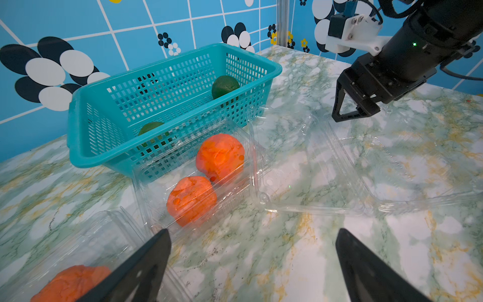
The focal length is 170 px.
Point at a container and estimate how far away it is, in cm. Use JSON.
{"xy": [158, 175], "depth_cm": 30.0}
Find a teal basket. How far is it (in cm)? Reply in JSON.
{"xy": [163, 92], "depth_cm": 43.5}
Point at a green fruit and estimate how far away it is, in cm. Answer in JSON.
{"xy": [225, 84], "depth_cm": 38.5}
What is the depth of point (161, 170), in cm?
29.5
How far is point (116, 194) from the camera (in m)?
0.294
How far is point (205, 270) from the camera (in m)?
0.207
